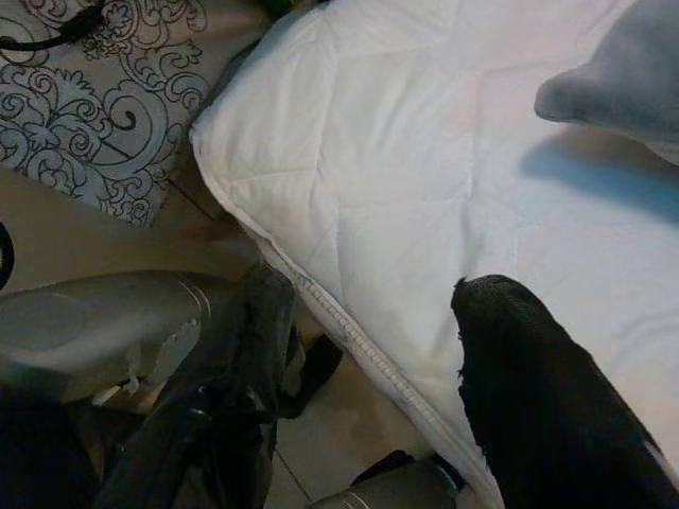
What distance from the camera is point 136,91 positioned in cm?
31.4

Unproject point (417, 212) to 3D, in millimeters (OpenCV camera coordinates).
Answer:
(45, -22, 247)

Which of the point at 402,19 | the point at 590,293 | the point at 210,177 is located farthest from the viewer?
the point at 210,177

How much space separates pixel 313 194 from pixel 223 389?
225mm

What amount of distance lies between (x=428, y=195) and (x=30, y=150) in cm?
28.5

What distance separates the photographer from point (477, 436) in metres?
0.088

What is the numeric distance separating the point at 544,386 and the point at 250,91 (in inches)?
11.99

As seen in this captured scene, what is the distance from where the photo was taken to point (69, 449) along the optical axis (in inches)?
10.82

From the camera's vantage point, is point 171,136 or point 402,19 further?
point 171,136

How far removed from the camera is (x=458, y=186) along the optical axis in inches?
9.41

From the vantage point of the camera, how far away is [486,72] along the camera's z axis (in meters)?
0.251

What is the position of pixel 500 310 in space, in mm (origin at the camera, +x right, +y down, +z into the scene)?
(31, 11, 83)

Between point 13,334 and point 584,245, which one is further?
point 13,334

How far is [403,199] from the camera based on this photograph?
0.252 m

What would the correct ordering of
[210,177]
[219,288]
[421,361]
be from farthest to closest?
1. [219,288]
2. [210,177]
3. [421,361]

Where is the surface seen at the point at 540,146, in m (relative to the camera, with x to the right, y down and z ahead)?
(0.106, -0.055, 0.225)

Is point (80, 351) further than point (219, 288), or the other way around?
point (219, 288)

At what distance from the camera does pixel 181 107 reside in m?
0.342

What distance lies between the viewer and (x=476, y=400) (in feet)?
0.286

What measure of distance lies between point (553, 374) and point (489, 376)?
0.018m

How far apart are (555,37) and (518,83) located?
0.035 metres

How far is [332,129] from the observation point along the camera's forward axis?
11.08 inches

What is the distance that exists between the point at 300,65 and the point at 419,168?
126 millimetres
